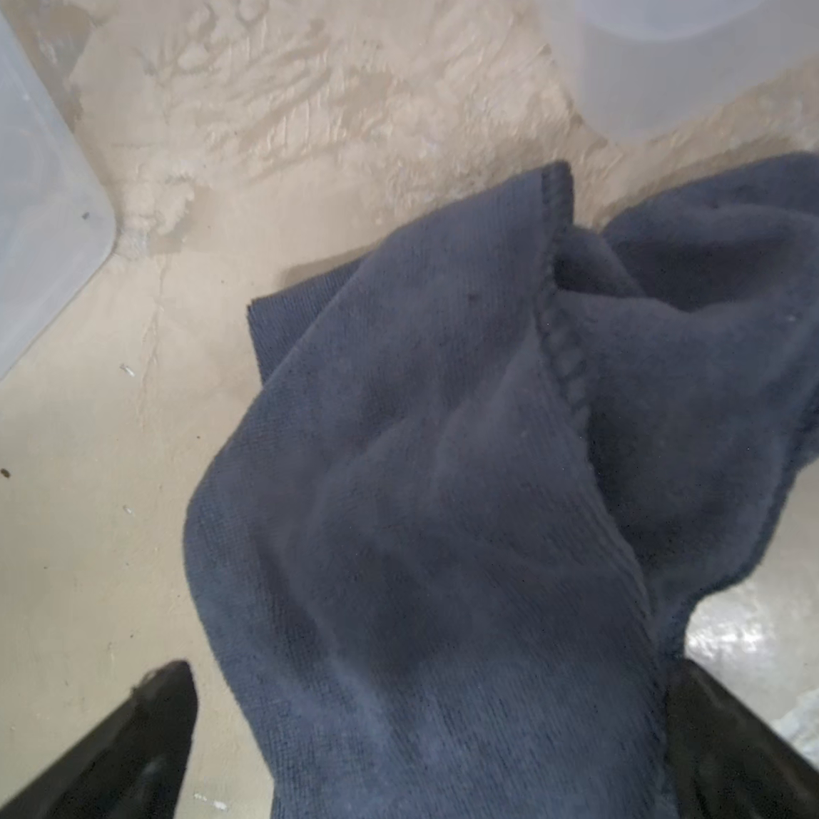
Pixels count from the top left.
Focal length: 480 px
To point right at the grey cloth at (364,536), the image-frame shift for the gripper is up.
Only counting the approach direction, the grey cloth at (364,536) is forward of the fingertip plane by 3.2 cm.
From the hand's current position, the grey cloth at (364,536) is to the left.
